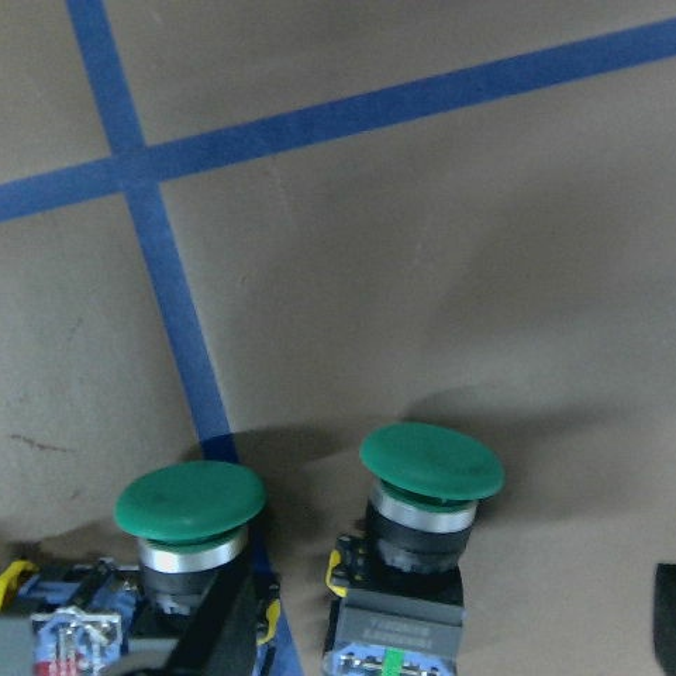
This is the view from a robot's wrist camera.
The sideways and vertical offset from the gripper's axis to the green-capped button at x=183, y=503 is 6.9 cm left and 1.6 cm up.
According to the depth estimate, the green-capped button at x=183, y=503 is 16.5 cm from the camera.
